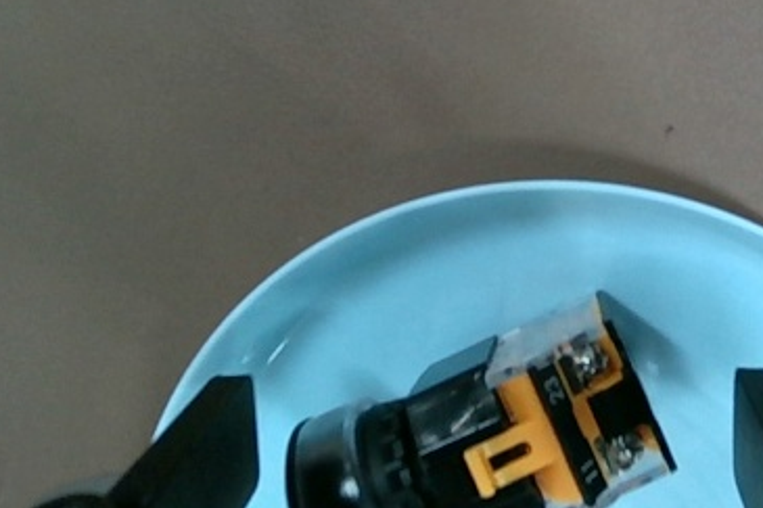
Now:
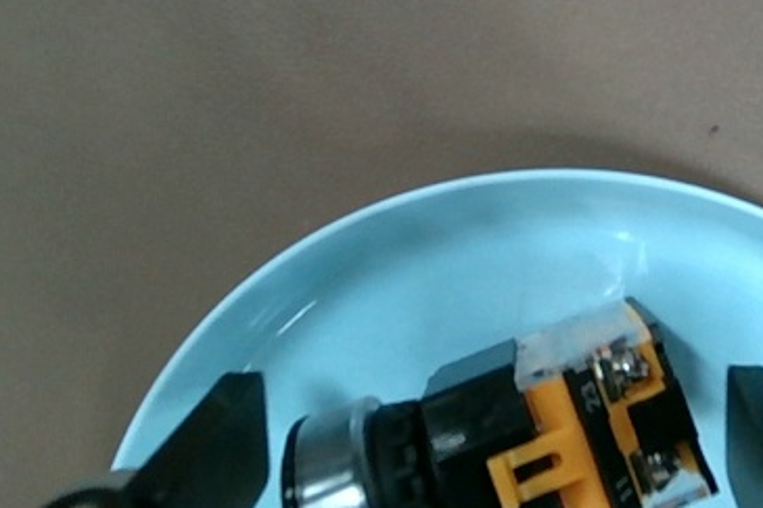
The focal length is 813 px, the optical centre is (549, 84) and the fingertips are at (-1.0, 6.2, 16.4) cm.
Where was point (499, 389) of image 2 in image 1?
[472, 386]
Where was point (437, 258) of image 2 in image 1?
[428, 263]
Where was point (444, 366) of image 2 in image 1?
[434, 364]
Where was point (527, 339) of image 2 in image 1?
[507, 335]
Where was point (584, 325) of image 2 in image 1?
[557, 320]
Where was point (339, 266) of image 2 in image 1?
[338, 276]
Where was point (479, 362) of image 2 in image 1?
[462, 360]
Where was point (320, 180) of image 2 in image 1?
[322, 191]
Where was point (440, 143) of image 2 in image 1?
[431, 155]
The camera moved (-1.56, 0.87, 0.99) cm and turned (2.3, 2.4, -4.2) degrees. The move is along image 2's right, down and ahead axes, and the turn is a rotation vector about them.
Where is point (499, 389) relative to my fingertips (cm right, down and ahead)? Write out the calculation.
In image 1: (472, 386)
Lens distortion: small
Corrected for the turn = (472, 386) rotated by (-2.3, -2.4, 4.2) degrees = (412, 418)
Shift in x = 412 − 499 = -87 px
Pixels from centre = 412 − 549 = -137 px
Depth = (focal length × move right − pixels from centre × move ahead) ÷ shift = (813 × (-1.56) − (-137) × 0.99) ÷ (-87) = (-1268.28 − (-135.63)) ÷ (-87) = -1132.65 ÷ (-87) = 13.0 cm
Right of the camera = (x − centre x) × depth ÷ focal length = (499 − 549) × 13.0 ÷ 813 = -0.8 cm
Down from the camera = (y − centre y) × depth ÷ focal length = (389 − 84) × 13.0 ÷ 813 = 4.9 cm
Offset = (right, down, depth) − fingertips = (-0.8, 4.9, 13.0) − (-1.0, 6.2, 16.4) = (0.2, -1.3, -3.4) cm
Between the fingers? maybe
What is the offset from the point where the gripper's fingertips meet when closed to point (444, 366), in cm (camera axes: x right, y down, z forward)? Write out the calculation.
In image 1: (434, 364)
Lens distortion: small
Corrected for the turn = (434, 364) rotated by (-2.3, -2.4, 4.2) degrees = (375, 393)
Shift in x = 375 − 444 = -69 px
Pixels from centre = 375 − 549 = -174 px
Depth = (focal length × move right − pixels from centre × move ahead) ÷ shift = (813 × (-1.56) − (-174) × 0.99) ÷ (-69) = (-1268.28 − (-172.26)) ÷ (-69) = -1096.02 ÷ (-69) = 15.9 cm
Right of the camera = (x − centre x) × depth ÷ focal length = (444 − 549) × 15.9 ÷ 813 = -2.1 cm
Down from the camera = (y − centre y) × depth ÷ focal length = (366 − 84) × 15.9 ÷ 813 = 5.5 cm
Offset = (right, down, depth) − fingertips = (-2.1, 5.5, 15.9) − (-1.0, 6.2, 16.4) = (-1.1, -0.7, -0.5) cm
Between the fingers? yes
